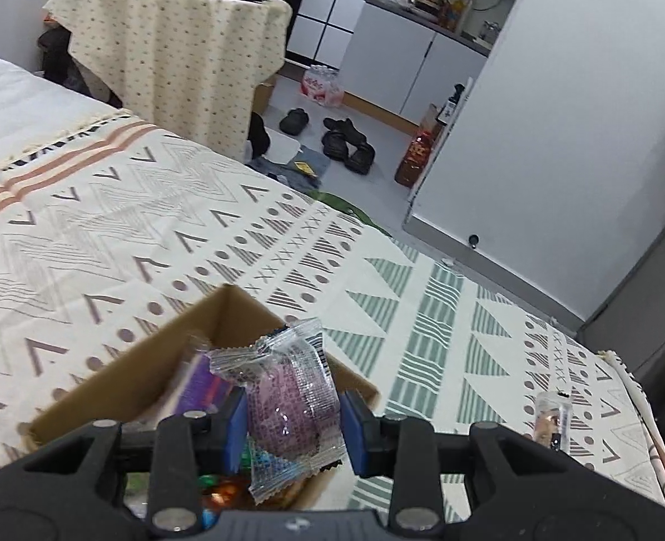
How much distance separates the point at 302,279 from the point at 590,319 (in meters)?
1.528

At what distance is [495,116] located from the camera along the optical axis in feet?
4.347

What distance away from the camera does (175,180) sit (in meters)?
0.580

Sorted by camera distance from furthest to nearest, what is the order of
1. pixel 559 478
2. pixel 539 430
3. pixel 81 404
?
pixel 539 430 > pixel 81 404 > pixel 559 478

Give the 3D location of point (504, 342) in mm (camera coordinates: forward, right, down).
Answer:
(549, 246, 99)

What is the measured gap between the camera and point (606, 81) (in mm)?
1076

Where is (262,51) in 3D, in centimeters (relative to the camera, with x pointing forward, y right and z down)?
(84.5, -15.0, -50.4)

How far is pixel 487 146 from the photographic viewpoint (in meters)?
1.392

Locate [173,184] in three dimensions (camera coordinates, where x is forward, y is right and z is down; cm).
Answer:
(57.1, -23.3, -13.0)

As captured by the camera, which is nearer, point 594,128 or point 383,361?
point 383,361

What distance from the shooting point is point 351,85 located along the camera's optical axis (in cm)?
251.7

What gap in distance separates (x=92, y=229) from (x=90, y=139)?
247 mm

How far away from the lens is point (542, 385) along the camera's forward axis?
0.506m

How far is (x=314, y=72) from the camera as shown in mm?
2357

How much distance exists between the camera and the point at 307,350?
15.2cm

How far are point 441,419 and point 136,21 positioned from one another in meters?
0.836

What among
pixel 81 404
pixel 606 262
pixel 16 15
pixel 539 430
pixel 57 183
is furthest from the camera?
pixel 606 262

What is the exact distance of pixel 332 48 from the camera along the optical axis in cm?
283.5

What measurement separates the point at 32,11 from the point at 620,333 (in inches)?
98.44

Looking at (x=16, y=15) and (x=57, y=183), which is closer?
(x=57, y=183)

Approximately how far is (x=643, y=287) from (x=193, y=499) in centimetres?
169.2

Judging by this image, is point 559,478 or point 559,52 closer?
point 559,478

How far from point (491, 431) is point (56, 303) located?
1.308 feet
